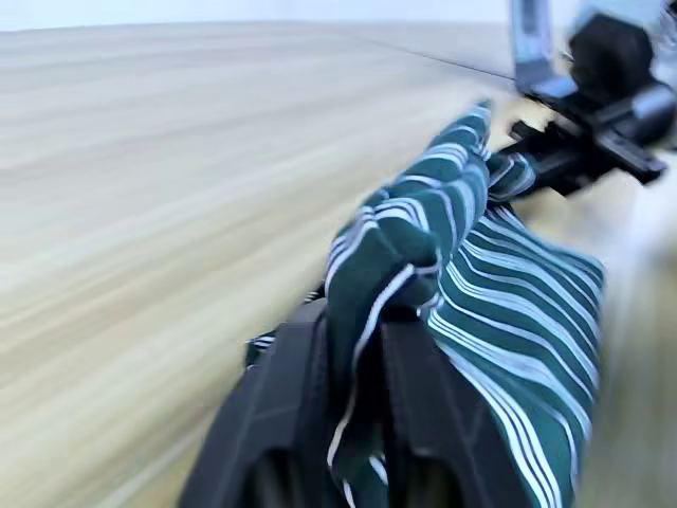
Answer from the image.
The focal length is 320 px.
1. Report the depth value at the spot at pixel [394, 289]. Report lengths in centimetres. Roughly is fine.
~7cm
2. What's the distance from my viewpoint to the spot at pixel [460, 260] in centimetres? Roughly is fine.
~19cm
3. The spot at pixel [575, 340] further away than the spot at pixel [35, 364]?
Yes
4. how far is it the spot at pixel [116, 396] to the spot at pixel [35, 364]
Report lengths in centimetres. Roughly is fine.
~4cm
